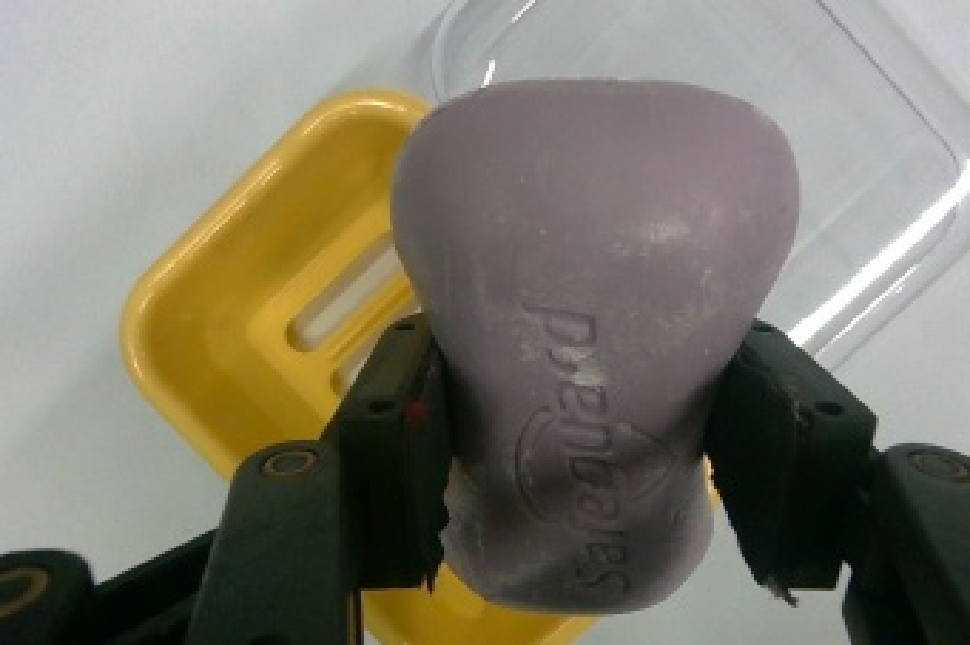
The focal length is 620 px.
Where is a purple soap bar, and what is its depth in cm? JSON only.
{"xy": [593, 203], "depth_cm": 6.5}
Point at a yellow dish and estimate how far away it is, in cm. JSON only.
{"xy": [265, 299], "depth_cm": 16.2}
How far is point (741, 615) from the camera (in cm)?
18.0
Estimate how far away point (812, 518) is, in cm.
7.2
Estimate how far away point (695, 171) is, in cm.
6.7
